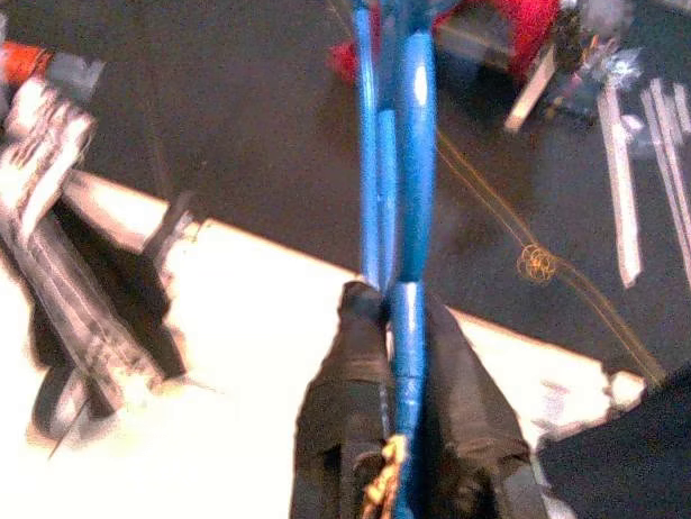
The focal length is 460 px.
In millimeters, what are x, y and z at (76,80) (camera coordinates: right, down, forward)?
(-668, -446, 1118)

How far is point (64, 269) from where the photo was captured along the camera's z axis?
1.643ft

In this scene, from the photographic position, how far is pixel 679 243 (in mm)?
1273

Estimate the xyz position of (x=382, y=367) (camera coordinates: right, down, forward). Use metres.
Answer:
(0.006, 0.017, 0.070)

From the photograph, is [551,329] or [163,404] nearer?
[163,404]

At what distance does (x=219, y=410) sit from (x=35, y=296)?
1.278 feet

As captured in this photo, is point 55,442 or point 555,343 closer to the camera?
point 55,442

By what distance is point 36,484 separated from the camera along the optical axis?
26.74 inches

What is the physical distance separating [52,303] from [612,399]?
1059 mm

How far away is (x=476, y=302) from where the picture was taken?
102.3 cm

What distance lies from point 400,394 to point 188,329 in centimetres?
84.9

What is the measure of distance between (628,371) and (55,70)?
153.9 centimetres

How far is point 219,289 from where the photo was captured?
0.91 m

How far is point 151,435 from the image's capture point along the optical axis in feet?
2.46

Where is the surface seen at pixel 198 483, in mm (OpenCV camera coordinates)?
(-236, 360, 730)

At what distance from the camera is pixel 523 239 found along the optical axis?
1.16 meters

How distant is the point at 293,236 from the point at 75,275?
1.772 ft

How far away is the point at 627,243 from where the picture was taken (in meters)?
1.23

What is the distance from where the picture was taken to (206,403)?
0.80 m

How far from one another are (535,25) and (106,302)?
109.4cm

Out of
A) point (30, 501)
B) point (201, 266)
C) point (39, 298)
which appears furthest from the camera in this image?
point (201, 266)

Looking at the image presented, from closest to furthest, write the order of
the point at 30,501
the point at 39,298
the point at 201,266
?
the point at 39,298 → the point at 30,501 → the point at 201,266

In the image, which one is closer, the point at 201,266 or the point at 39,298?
the point at 39,298
